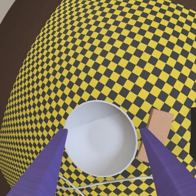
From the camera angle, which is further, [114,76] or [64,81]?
[64,81]

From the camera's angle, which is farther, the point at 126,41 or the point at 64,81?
the point at 64,81

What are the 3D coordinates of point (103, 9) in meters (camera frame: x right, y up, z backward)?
(0.017, 0.243, -0.275)

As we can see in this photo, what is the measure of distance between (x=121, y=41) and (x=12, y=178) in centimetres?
69.4

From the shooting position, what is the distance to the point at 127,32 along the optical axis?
0.245 m

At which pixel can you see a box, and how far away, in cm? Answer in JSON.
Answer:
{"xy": [157, 128], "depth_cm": 13.8}

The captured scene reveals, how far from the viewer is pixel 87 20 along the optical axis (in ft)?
0.956

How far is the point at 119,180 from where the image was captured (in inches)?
8.51

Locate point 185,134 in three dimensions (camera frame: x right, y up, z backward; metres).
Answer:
(0.165, -0.068, -0.182)

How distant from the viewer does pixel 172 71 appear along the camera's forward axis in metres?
0.203

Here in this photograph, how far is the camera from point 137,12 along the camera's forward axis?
0.238 m

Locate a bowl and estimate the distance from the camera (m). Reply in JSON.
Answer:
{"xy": [100, 138], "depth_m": 0.244}

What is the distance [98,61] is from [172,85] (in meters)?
0.165

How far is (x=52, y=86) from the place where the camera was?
31.4cm

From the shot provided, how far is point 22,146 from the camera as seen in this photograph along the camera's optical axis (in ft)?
1.165

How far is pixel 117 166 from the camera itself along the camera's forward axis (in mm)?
202

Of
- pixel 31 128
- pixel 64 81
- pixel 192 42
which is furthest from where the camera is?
pixel 31 128

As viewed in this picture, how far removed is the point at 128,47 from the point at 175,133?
0.198 meters

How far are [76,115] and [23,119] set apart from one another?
239 mm
